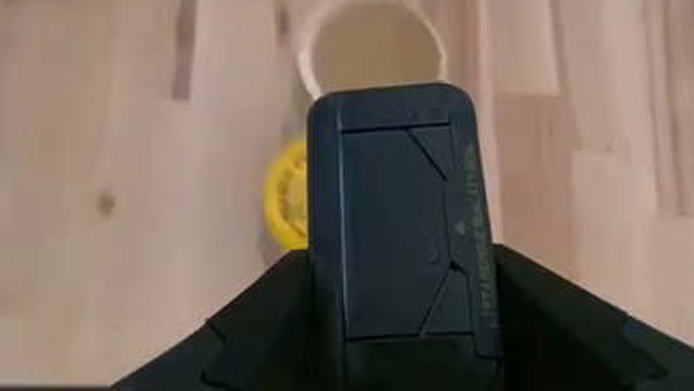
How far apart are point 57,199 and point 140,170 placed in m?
0.043

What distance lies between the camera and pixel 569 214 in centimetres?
33.9

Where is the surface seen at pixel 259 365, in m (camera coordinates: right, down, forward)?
(-0.010, 0.020, 0.067)

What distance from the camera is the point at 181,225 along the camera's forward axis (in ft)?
0.981

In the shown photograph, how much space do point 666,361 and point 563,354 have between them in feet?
0.036

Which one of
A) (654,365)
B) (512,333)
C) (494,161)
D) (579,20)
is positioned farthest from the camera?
(579,20)

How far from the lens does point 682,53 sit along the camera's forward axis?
0.380 metres

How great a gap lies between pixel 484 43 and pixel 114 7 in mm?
221

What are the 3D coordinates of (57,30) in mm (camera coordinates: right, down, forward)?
(-160, -91, 310)

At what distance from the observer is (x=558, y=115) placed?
1.156 ft

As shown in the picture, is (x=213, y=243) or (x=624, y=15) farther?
(x=624, y=15)

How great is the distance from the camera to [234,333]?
71 mm

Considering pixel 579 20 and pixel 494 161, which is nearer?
pixel 494 161

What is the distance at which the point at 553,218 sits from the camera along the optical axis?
1.104ft

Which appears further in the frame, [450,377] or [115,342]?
[115,342]

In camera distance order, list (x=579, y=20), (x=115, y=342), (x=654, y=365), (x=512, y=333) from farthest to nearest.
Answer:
(x=579, y=20), (x=115, y=342), (x=512, y=333), (x=654, y=365)

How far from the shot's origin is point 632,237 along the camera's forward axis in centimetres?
34.3

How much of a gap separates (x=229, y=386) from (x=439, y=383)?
3.7 cm

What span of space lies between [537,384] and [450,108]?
0.047m

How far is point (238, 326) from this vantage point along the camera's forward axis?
7.3 centimetres

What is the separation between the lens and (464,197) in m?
0.095

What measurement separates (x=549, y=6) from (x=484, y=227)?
0.324 metres

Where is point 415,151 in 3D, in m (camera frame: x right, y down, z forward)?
(0.012, -0.008, 0.098)
